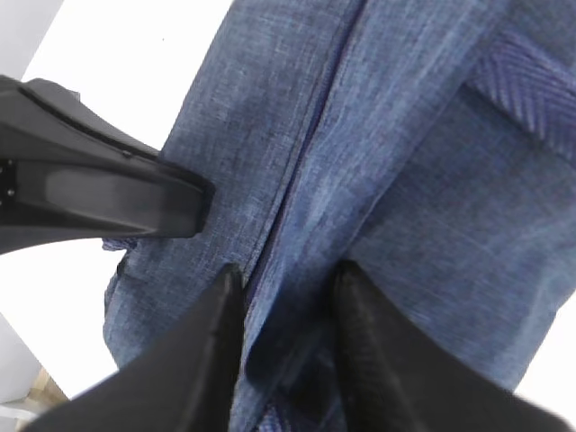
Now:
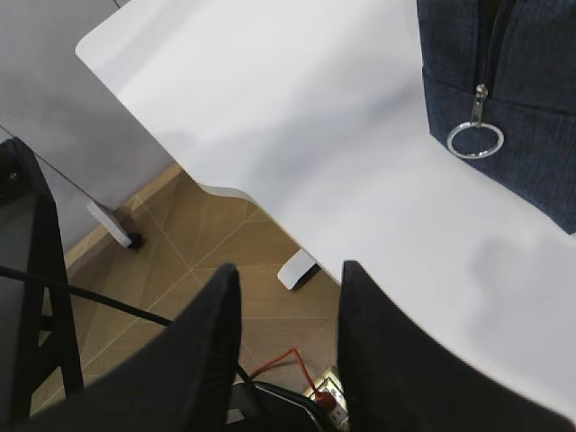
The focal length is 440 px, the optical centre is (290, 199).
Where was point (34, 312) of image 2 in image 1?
out of view
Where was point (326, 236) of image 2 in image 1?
out of view
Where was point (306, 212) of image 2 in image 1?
out of view
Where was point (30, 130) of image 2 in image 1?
out of view
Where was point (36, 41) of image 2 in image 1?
out of view
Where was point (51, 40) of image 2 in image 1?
out of view
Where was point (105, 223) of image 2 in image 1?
hidden
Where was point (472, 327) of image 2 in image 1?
out of view
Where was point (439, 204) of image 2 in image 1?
out of view
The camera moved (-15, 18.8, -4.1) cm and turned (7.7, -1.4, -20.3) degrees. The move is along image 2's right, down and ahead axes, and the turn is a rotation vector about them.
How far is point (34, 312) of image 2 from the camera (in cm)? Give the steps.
Same point in image 1: out of view, so can't triangulate
Estimated depth ≈ 43.4 cm
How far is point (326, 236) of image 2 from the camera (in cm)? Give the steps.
Same point in image 1: out of view, so can't triangulate
Estimated depth ≈ 33.4 cm
